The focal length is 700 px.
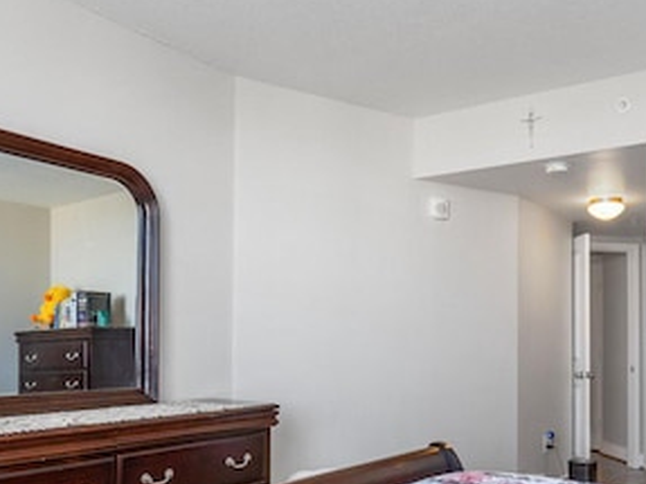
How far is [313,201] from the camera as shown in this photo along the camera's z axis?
3.77 m

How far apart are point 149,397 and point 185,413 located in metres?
0.44

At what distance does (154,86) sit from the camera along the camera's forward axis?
3.24 m

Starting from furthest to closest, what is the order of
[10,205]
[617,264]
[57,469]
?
[617,264]
[10,205]
[57,469]

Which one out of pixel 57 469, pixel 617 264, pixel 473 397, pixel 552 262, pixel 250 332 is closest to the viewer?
pixel 57 469

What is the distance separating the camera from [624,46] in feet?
10.2

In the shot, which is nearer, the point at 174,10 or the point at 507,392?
the point at 174,10

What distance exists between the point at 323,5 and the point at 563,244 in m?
3.17

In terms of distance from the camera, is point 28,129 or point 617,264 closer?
point 28,129

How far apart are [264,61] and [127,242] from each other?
1.08 meters

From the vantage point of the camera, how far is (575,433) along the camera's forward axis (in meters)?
4.84

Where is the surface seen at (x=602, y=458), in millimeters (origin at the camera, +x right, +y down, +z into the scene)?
(2566, 1984, 5992)

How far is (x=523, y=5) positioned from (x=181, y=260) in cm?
181

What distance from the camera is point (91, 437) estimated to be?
2.25m

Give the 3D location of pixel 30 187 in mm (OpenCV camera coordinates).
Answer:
(-1079, -185, 2752)

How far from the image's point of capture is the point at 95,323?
287 cm

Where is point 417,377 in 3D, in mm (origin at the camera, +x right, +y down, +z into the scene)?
(565, 806, 4014)

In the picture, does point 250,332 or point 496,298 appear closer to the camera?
point 250,332

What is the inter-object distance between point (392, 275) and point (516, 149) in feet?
3.22

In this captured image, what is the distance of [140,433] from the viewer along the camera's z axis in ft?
7.85

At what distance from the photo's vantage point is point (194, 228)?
333 cm

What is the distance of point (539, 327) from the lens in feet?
15.5

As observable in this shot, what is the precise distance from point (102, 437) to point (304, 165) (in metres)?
1.92
